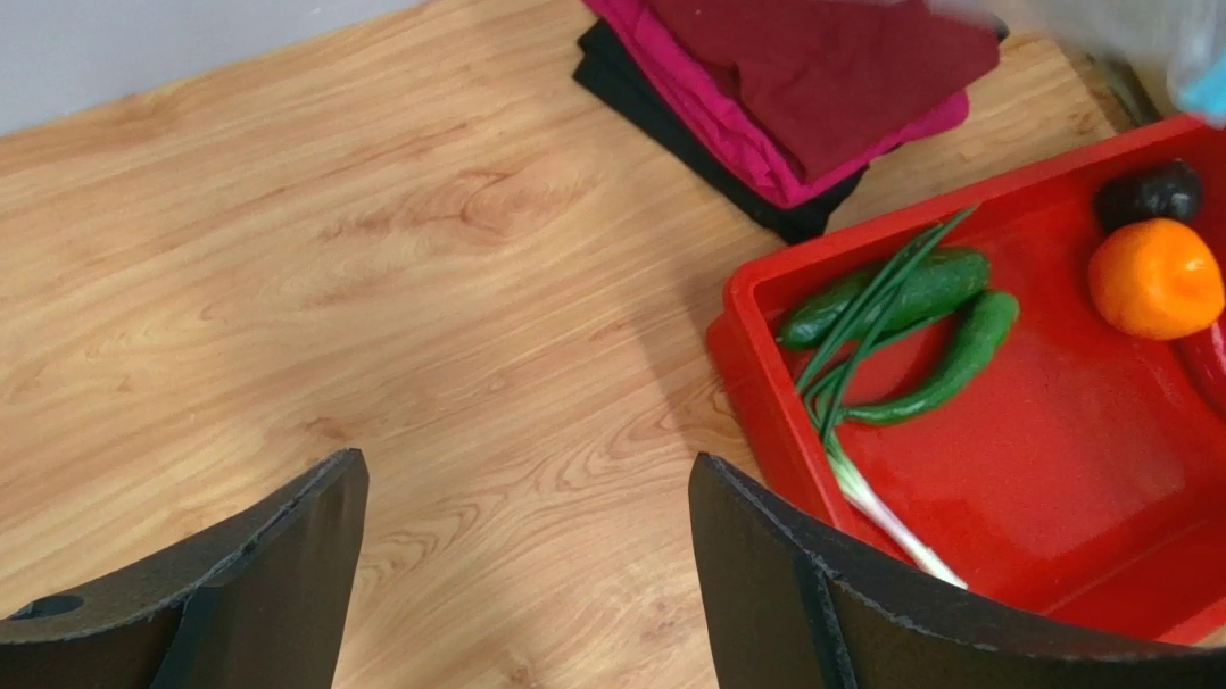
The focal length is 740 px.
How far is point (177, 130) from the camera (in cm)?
45.0
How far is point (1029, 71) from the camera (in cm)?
59.9
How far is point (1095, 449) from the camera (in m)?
0.524
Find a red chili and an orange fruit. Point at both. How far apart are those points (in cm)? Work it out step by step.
Red chili: pixel (1206, 349), depth ≈ 54.0 cm
Orange fruit: pixel (1154, 281), depth ≈ 50.0 cm
Gap in the image plane ≈ 8.4 cm
Depth gap = 54.0 - 50.0 = 4.0 cm
Total distance = sqrt(gap in the image plane^2 + depth gap^2) = sqrt(8.4^2 + 4.0^2) = 9.3 cm
